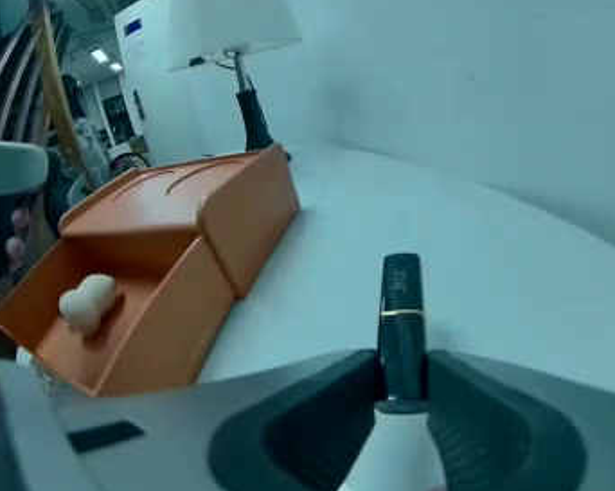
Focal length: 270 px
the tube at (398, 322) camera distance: 11.4 centimeters
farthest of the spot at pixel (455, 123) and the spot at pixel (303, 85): the spot at pixel (303, 85)
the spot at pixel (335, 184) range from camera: 36.3 centimeters
